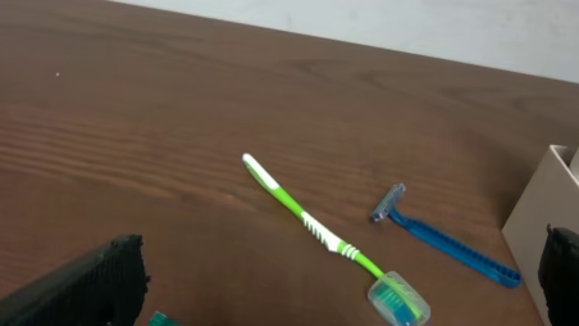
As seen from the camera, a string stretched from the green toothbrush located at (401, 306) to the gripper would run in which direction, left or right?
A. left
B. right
A.
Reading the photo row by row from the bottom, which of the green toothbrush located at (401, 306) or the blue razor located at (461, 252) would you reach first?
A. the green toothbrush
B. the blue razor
A.
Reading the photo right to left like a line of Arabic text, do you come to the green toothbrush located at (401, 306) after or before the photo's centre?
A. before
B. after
A.
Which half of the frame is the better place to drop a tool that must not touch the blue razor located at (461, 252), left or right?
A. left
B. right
A.
